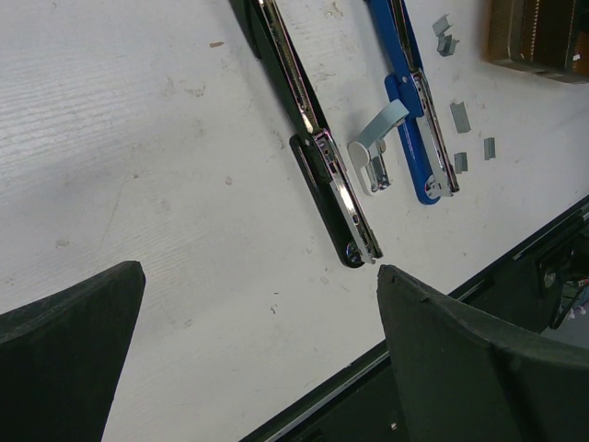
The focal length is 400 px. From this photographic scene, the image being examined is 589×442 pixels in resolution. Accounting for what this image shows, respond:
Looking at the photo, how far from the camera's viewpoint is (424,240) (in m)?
0.48

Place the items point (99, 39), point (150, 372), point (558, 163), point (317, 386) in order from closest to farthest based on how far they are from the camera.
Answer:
point (99, 39) → point (150, 372) → point (317, 386) → point (558, 163)

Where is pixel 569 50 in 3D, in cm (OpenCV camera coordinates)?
(31.9, -19.9, 47.9)

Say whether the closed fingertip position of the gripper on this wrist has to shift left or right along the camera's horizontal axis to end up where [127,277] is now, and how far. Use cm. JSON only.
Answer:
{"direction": "left", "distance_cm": 4.3}

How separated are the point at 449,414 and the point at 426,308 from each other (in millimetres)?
25

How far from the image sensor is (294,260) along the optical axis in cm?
38.6

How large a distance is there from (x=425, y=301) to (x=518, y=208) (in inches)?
21.44

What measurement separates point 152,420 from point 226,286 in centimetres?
13.0

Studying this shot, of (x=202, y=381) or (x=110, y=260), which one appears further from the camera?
(x=202, y=381)

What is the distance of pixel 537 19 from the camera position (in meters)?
0.47

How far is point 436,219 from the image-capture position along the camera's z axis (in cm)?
48.4

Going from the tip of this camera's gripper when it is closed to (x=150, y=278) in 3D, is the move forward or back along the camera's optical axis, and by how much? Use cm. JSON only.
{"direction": "forward", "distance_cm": 16.7}

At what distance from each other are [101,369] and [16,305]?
21.2 centimetres

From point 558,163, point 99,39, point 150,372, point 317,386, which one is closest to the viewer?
point 99,39

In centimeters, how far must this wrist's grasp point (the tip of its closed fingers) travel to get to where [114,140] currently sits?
20.0

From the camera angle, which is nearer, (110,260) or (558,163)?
(110,260)

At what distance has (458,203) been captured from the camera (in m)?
0.50

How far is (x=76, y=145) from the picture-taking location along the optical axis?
0.903 feet

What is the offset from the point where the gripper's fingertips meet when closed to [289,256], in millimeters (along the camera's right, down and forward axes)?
(8, 15, 233)

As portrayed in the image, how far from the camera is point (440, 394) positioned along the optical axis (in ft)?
0.31

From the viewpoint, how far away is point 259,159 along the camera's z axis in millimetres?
352

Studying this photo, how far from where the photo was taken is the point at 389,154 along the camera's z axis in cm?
43.2

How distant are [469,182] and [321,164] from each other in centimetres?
24.4

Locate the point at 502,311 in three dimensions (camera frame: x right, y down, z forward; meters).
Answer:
(0.295, 0.129, 0.577)

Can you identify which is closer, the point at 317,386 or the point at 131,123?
the point at 131,123

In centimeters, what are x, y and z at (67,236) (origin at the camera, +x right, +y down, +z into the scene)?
(-16.5, 1.1, 28.0)

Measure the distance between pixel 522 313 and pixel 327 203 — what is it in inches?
16.10
